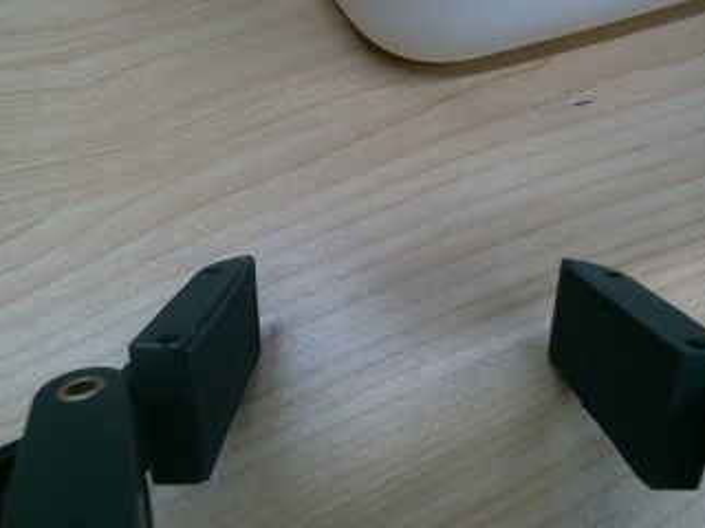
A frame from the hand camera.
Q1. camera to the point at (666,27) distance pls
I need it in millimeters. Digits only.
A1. 163

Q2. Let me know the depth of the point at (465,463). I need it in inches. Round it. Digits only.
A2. 4

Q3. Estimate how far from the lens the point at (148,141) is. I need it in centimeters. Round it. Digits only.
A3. 14

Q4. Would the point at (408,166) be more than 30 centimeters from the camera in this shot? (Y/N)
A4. N

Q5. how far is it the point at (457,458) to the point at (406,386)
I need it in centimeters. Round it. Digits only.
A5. 2

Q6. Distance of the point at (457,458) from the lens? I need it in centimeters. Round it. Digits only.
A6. 10

